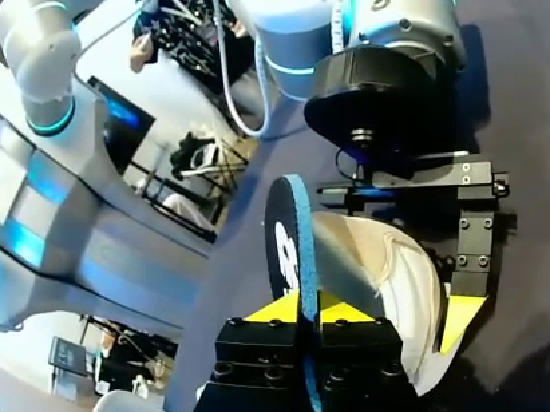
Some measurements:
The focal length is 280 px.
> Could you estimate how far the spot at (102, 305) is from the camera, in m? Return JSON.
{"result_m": 0.614}
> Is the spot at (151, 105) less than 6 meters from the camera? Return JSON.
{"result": true}
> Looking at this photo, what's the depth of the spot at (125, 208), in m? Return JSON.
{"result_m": 0.676}
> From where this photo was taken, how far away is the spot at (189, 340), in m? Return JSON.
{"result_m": 0.389}
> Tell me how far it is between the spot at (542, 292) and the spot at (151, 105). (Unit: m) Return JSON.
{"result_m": 3.167}
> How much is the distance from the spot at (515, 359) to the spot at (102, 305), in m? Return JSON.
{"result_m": 0.808}
